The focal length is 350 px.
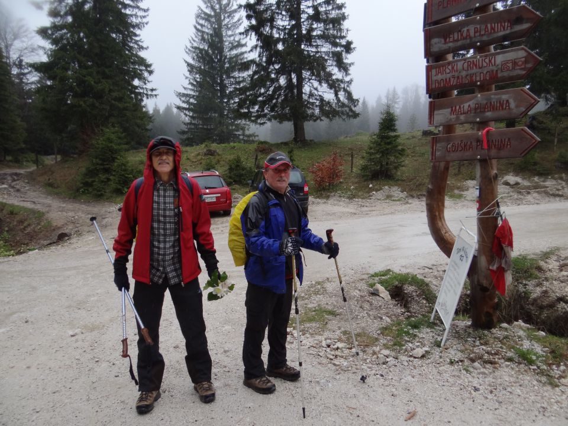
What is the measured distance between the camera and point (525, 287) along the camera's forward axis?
5.34 meters

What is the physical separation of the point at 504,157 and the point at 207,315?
4117mm

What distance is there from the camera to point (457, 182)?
15.9 metres

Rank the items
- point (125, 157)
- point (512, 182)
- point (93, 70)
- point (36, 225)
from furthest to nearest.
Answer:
point (93, 70) > point (125, 157) > point (512, 182) > point (36, 225)

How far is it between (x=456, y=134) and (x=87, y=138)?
82.1ft

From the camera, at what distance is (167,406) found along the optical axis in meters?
3.06

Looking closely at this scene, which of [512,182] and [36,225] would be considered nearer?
[36,225]

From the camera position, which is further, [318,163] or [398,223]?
[318,163]

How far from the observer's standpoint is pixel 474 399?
3053 mm

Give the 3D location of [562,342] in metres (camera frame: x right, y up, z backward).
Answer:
(2.90, -1.35, -3.67)

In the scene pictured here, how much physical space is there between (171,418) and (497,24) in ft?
16.0

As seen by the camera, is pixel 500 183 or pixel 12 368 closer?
pixel 12 368

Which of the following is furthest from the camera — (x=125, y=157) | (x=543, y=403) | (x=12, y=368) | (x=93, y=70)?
(x=93, y=70)

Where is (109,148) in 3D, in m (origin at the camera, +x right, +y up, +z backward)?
(-8.71, 3.24, -17.62)

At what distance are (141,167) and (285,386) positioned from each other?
60.4ft

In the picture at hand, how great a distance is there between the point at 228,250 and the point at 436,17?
6.26 meters

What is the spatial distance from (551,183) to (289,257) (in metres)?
15.9

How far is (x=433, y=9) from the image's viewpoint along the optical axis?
13.4ft

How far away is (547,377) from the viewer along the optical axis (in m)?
3.23

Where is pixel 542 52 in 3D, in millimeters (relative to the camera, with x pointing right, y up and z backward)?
(13084, 8090, -17812)

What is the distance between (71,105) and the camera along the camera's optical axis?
71.9 feet

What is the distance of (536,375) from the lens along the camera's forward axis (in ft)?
10.7

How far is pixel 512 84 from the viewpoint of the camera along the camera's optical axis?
1655cm
